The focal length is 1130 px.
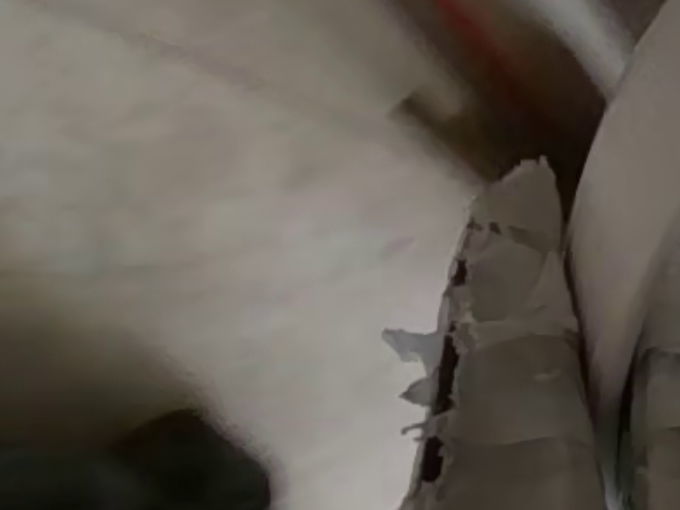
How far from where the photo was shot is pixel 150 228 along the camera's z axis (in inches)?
26.74

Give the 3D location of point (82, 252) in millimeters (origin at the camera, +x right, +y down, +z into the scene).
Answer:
(-144, -1, 675)

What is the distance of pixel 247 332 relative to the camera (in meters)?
0.719

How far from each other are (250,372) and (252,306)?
0.045 metres

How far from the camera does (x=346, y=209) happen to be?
0.706 m

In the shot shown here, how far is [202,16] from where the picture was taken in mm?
644

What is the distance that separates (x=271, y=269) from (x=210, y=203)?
0.188 ft

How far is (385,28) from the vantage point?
2.204 ft

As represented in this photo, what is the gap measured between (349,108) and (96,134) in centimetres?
14.5

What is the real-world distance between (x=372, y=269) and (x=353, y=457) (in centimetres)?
13.6

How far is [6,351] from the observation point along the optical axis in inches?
26.94

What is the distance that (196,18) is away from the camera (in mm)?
643

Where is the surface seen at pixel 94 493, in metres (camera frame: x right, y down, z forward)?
(-0.099, 0.099, 0.481)

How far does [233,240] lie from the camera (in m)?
0.696

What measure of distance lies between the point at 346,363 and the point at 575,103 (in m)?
0.234

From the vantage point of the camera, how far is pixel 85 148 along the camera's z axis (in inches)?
25.77

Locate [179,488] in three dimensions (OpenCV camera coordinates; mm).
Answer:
(-80, 121, 597)
